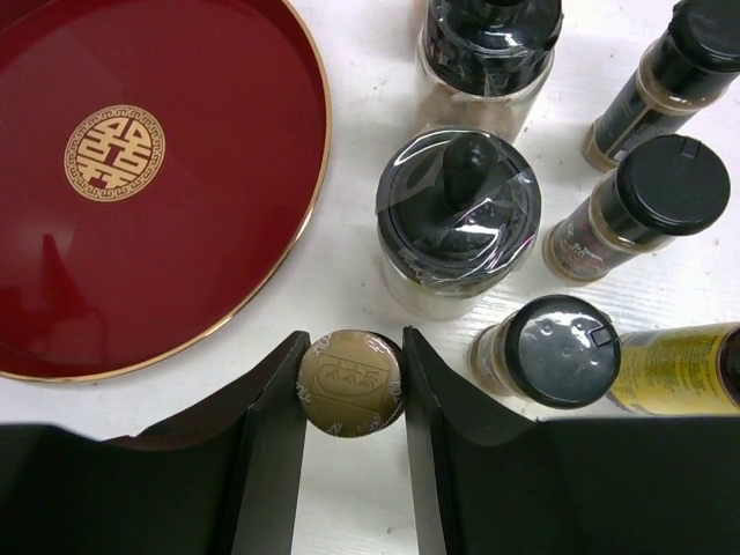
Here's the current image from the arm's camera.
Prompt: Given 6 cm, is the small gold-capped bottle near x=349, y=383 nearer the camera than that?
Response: No.

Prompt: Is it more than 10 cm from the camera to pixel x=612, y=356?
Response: Yes.

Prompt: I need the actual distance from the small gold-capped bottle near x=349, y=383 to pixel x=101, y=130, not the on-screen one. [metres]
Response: Estimated: 0.292 m.

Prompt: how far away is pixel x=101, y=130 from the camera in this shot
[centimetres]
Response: About 30.7 cm from the camera.

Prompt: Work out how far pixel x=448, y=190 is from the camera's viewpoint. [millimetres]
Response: About 152 mm.

